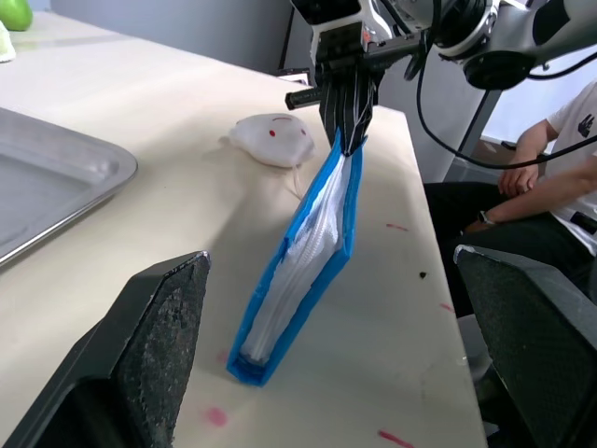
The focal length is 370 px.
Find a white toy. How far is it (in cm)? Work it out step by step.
Pixel: (272, 140)
Edge pixels: (229, 132), (314, 145)
Apparent size = √((314 - 229)² + (145 - 132)²) = 86 px
Real size ≈ 9.1 cm
Depth = focal length × real size / apparent size = 370 × 9.1 / 86 = 39.2 cm
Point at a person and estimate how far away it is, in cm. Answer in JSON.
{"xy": [550, 178], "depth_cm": 98.6}
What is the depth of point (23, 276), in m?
0.194
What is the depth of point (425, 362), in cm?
20.3
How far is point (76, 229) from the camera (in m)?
0.234
